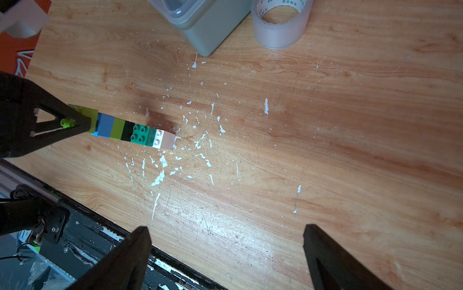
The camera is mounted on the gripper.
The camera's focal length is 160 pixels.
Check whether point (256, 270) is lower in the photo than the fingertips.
Yes.

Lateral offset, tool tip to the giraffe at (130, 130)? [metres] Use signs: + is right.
-0.166

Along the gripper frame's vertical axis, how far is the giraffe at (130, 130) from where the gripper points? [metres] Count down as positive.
0.020

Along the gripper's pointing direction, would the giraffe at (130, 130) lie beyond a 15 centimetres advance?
Yes.

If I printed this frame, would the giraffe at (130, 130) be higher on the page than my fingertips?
Yes.

